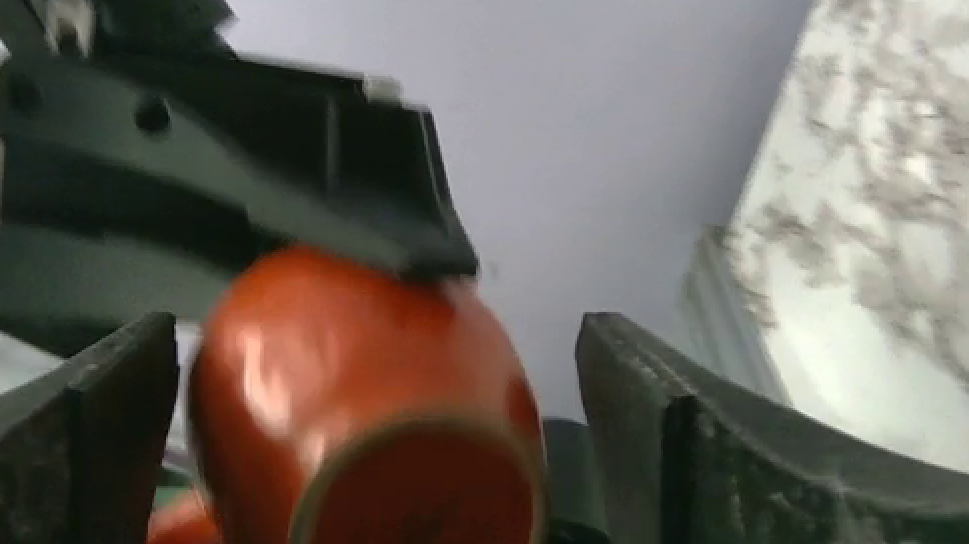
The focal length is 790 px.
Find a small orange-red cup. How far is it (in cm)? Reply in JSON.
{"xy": [365, 427], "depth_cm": 11.2}
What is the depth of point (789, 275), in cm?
41.8
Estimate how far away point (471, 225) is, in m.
0.604
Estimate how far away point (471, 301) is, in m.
0.138
